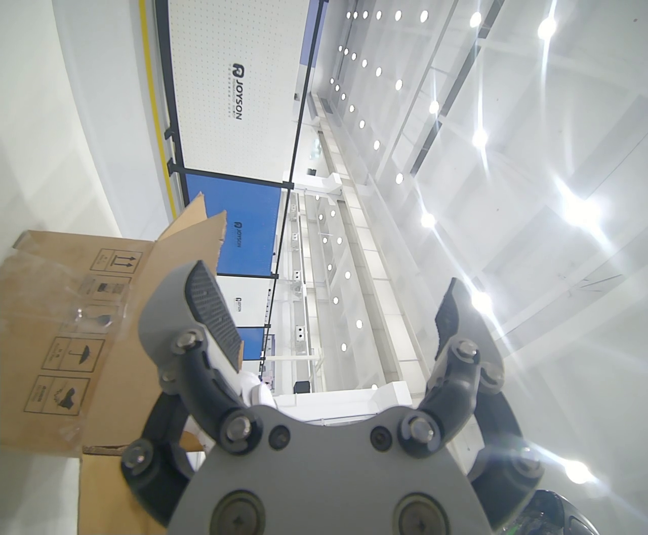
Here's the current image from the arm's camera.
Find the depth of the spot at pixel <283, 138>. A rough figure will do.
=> 218 centimetres
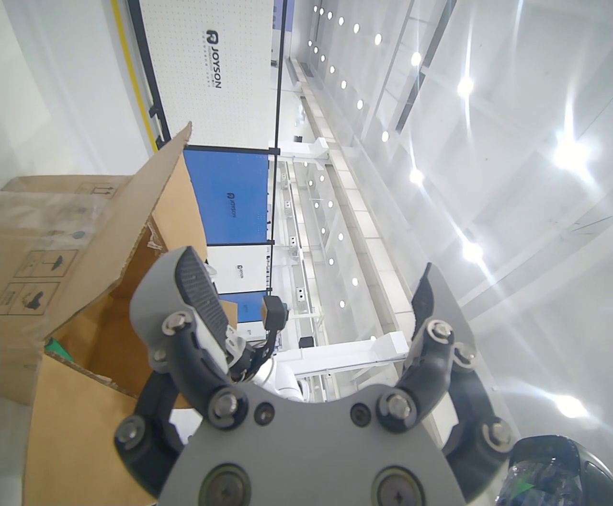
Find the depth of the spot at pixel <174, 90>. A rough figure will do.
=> 184 centimetres
